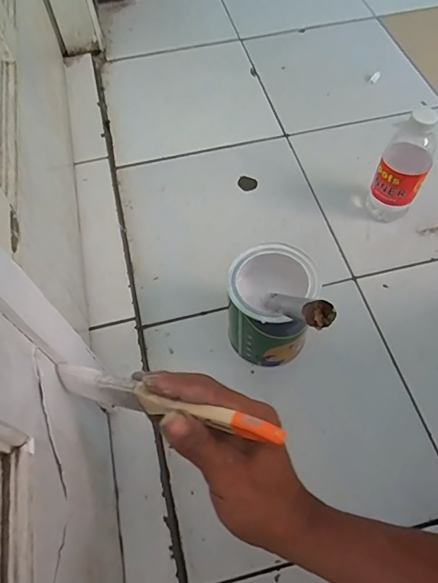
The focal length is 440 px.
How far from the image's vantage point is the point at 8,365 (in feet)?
0.89

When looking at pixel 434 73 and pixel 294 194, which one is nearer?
pixel 294 194

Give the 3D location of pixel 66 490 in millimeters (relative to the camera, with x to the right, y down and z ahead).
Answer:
(-110, 144, 318)

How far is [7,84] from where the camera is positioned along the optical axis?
0.46 m

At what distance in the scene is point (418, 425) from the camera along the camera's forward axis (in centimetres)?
50.8

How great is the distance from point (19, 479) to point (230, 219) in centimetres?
48.7

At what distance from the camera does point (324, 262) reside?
24.82 inches

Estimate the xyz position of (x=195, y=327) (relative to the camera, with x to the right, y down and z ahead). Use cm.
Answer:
(-3.0, 4.7, 58.0)

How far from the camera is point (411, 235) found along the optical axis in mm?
650

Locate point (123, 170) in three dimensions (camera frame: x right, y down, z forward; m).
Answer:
(-0.159, -0.201, 0.734)

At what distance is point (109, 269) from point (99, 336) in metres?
0.10

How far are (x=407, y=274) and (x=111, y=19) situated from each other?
0.88 metres

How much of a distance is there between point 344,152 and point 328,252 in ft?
0.69

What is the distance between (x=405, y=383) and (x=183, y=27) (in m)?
0.90

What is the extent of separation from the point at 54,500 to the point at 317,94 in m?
0.81

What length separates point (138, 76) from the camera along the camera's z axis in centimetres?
86.8

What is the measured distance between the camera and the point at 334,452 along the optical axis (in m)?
0.51

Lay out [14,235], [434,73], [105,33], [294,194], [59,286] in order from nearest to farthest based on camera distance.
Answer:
[14,235]
[59,286]
[294,194]
[105,33]
[434,73]

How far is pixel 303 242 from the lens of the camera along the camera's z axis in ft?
2.13

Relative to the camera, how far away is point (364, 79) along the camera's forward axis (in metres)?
0.85

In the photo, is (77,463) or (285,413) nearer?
(77,463)

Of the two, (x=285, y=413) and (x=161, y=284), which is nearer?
(x=285, y=413)

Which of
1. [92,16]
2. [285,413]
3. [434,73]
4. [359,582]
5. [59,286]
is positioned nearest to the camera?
[359,582]
